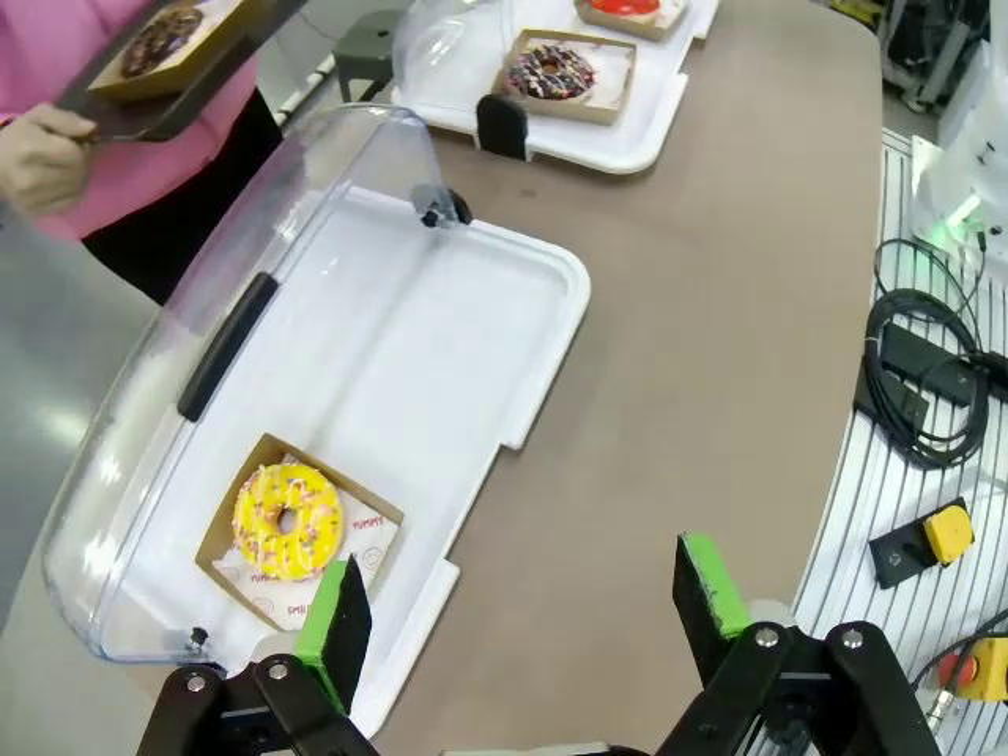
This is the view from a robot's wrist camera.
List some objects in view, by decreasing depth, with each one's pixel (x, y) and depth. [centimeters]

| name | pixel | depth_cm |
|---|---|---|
| coiled black cable | [933, 255] | 63.9 |
| clear plastic lid | [449, 54] | 62.9 |
| white plastic tray | [448, 100] | 59.4 |
| chocolate sprinkle donut | [544, 71] | 55.7 |
| white plastic tray | [873, 492] | 54.9 |
| cardboard donut box | [586, 112] | 54.6 |
| clear plastic lid | [350, 202] | 53.9 |
| coiled black cable | [925, 451] | 53.7 |
| white plastic tray | [399, 366] | 48.5 |
| yellow and black switch | [942, 536] | 48.0 |
| yellow frosted donut | [287, 523] | 43.1 |
| cardboard donut box | [218, 539] | 42.5 |

